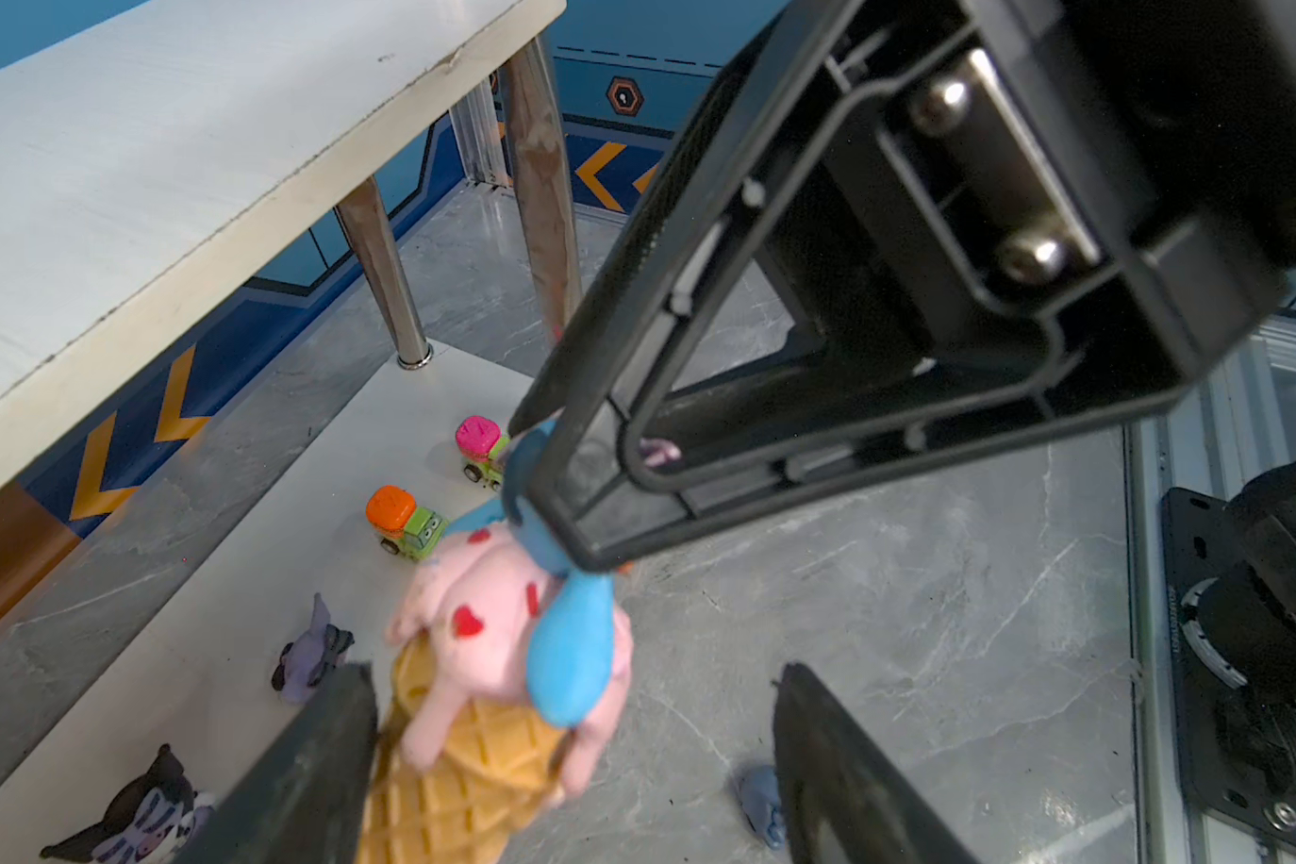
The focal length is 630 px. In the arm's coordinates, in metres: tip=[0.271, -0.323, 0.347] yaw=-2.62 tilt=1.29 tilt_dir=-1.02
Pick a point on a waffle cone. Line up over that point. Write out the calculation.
Waffle cone: at (464, 782)
Where the gripper would land: (578, 696)
Offset right in the picture ~ -0.015 m
Offset up in the picture ~ -0.011 m
Picture right, in the arm's axes = (cos(yaw), sin(yaw)) = (cos(-2.62), sin(-2.62)) = (-0.867, -0.498)
Picture up, in the arm's axes = (-sin(yaw), cos(yaw)) = (0.498, -0.867)
Move = offset right * picture right + offset up * picture up = -0.015 * (-0.867, -0.498) + (-0.011) * (0.498, -0.867) = (0.008, 0.017) m
Goal = tip + move = (0.271, -0.323) + (0.008, 0.017) = (0.279, -0.306) m
Length of the move = sqrt(0.008**2 + 0.017**2) = 0.019 m
Lined up before moving (within 0.02 m)? 0.019 < 0.02, so yes
